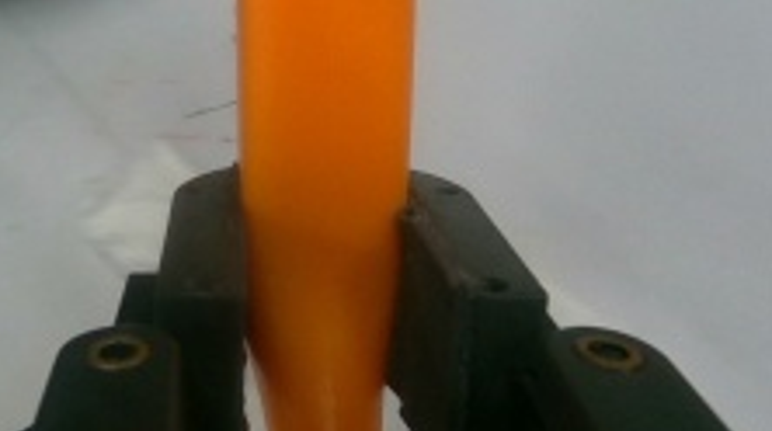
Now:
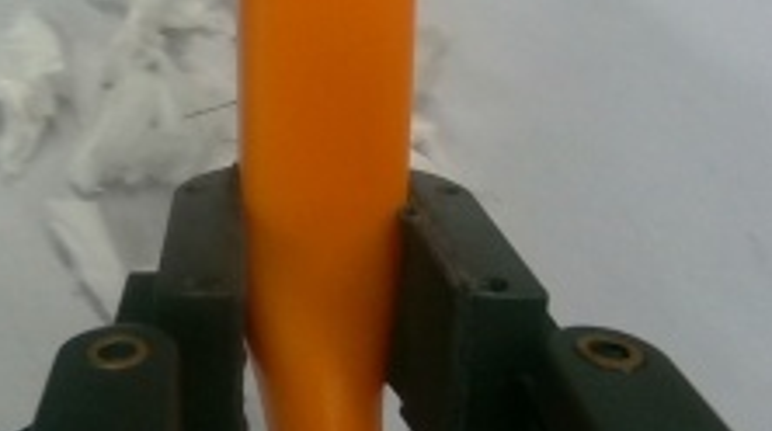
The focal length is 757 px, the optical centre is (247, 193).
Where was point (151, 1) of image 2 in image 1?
hidden
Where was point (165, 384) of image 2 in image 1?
on the gripper
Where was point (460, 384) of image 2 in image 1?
on the gripper
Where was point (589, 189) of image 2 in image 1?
out of view
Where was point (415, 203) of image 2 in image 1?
on the gripper
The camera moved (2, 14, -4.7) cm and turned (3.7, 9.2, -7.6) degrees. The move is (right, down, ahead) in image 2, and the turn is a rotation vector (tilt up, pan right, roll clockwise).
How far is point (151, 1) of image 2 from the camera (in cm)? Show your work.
Same point in image 1: hidden, so can't triangulate
Depth by eye: about 26.6 cm
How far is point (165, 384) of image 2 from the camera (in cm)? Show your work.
Same point in image 1: it moves with the camera, so can't triangulate
Depth by eye: about 6.7 cm
